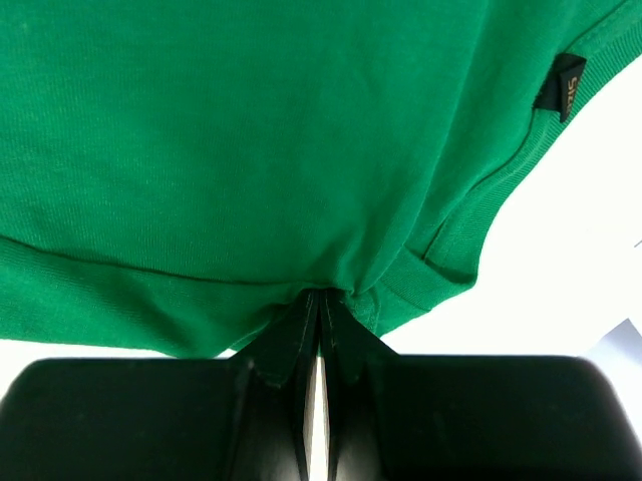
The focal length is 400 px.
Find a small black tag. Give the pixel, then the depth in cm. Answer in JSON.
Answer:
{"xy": [562, 95], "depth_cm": 12.1}

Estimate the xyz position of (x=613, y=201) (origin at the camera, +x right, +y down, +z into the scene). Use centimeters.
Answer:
(14.2, -1.8, 18.7)

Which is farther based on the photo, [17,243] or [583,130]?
[583,130]

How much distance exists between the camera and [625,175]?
177mm

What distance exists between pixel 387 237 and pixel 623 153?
0.12 metres

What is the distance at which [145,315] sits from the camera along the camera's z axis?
121 mm

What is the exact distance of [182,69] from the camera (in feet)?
0.28

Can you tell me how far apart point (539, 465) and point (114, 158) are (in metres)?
0.10

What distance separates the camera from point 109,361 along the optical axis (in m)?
0.03

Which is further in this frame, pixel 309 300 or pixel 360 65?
pixel 309 300

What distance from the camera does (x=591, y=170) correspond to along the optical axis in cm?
16.5

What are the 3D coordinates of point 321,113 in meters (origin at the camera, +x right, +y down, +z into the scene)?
(0.001, -0.032, 0.100)

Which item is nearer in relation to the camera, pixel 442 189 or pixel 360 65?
pixel 360 65

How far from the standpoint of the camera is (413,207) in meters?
0.12

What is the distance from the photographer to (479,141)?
12.0 cm

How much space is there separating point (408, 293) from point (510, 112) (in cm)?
7.5

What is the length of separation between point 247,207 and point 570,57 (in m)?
0.10

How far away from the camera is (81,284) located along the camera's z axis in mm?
108
